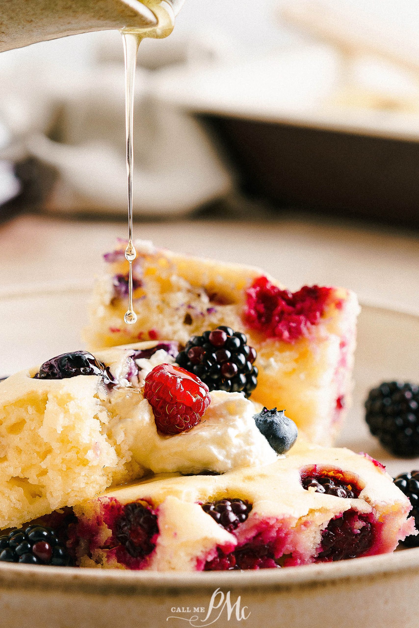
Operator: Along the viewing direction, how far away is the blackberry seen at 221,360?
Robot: 30.2cm
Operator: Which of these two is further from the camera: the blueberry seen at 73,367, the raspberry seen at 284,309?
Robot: the raspberry
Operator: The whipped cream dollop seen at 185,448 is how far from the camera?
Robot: 27.4cm
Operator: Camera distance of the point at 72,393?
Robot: 26.8cm
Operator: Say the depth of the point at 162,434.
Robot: 28.0cm
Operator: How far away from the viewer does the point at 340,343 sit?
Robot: 33.2cm
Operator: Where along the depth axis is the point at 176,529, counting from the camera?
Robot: 25.0cm
